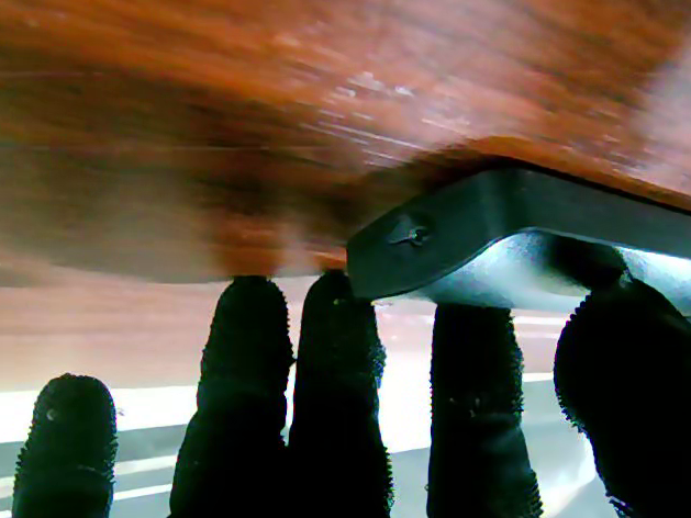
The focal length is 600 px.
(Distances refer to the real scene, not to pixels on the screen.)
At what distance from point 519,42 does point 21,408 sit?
465 mm

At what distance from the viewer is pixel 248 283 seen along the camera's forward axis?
0.119 meters

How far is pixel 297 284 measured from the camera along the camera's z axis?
13.6cm

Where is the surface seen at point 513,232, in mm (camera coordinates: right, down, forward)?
(20, -3, 74)

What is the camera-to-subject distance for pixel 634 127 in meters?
0.078

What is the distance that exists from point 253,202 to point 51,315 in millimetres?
84

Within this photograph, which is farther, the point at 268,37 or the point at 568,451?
the point at 568,451

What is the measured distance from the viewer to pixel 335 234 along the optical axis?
0.367 ft

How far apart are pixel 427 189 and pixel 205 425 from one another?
0.174 feet

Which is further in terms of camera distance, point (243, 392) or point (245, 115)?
point (243, 392)

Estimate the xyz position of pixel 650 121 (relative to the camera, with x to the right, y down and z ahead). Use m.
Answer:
(0.038, -0.017, 0.077)

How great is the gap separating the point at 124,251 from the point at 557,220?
77 mm

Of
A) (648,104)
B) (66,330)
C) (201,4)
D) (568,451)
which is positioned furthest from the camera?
(568,451)

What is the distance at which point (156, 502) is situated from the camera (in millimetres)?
470

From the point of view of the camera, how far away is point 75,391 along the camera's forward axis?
0.114 m

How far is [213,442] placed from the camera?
0.095 m

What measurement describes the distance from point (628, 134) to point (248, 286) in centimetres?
7.0

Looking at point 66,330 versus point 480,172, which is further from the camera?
point 66,330

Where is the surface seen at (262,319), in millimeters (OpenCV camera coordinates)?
(-16, 11, 110)

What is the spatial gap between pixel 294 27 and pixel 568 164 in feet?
0.146

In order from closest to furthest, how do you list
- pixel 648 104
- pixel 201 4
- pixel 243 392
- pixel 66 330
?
pixel 201 4 < pixel 648 104 < pixel 243 392 < pixel 66 330

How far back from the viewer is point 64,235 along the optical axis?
9.9cm

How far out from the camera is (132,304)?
0.146 metres
